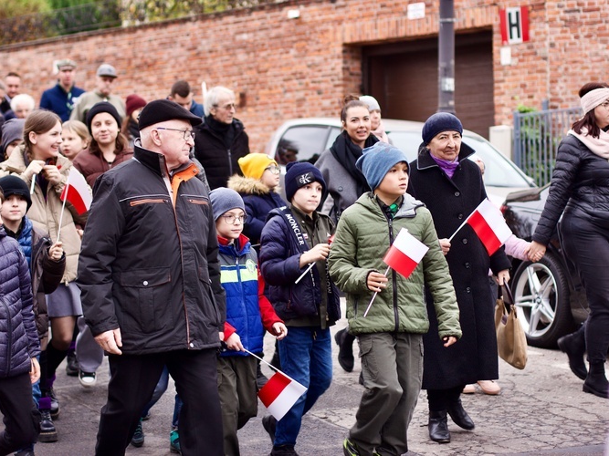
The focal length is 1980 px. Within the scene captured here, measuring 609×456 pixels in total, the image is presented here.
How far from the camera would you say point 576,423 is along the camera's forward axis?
41.5 feet

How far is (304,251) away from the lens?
37.7 ft

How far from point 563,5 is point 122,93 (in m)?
14.9

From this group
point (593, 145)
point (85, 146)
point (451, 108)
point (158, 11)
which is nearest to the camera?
point (593, 145)

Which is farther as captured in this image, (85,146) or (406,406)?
(85,146)

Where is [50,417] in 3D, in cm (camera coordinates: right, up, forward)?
(-164, -123, 1282)

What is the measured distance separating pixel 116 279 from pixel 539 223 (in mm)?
5456

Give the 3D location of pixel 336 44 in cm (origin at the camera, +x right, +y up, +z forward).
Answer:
(57, 329, 3551)

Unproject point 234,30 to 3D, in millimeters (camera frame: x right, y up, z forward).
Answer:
(-1357, 3816, 38281)

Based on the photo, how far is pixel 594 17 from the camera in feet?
97.7

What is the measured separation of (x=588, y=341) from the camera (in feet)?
45.7

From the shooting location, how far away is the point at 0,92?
22.4 metres

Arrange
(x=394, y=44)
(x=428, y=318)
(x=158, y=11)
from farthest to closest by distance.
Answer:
(x=158, y=11) > (x=394, y=44) > (x=428, y=318)

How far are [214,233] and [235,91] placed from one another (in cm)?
2881

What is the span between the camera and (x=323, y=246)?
10.9 m

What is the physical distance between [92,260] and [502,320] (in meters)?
3.99

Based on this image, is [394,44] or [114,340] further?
[394,44]

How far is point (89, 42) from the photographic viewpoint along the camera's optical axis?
4353cm

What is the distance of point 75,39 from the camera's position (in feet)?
145

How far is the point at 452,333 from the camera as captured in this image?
1053 centimetres

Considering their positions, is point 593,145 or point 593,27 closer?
point 593,145

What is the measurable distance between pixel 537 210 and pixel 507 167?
4.59 meters

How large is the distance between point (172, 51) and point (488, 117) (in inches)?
381
